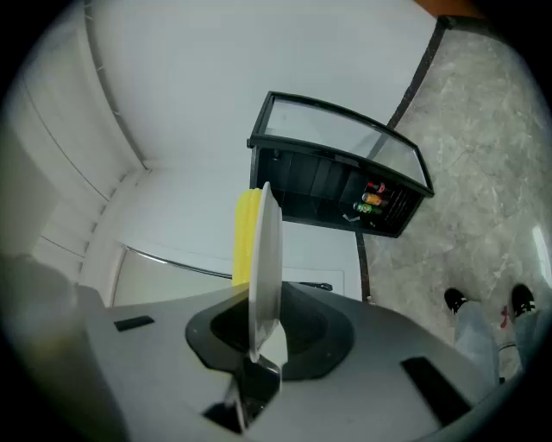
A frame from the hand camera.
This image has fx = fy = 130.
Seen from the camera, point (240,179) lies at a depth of one thousand three hundred sixty millimetres.
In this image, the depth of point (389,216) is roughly seven hundred sixty-one millimetres.
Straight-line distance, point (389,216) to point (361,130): six hundred eleven millimetres.
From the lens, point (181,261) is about nine hundred thirteen millimetres away.
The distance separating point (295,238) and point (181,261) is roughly nine hundred eighty-one millimetres.
